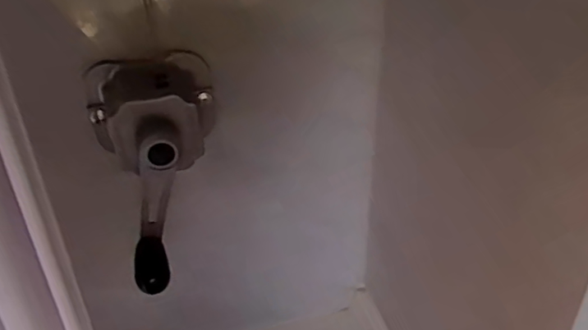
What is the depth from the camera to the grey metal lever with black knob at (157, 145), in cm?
51.6
